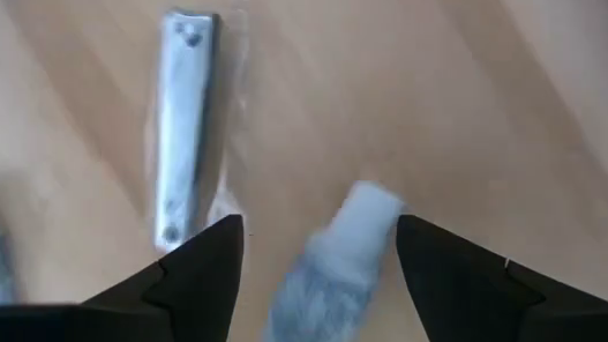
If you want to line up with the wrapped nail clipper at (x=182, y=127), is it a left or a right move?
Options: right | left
left
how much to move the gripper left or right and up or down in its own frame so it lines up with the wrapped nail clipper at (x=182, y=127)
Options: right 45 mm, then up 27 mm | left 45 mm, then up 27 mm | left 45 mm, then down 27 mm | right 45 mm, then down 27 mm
left 45 mm, then up 27 mm
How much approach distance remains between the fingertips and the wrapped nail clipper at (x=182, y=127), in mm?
22 mm.
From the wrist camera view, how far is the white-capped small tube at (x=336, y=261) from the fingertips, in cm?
1.3 cm.
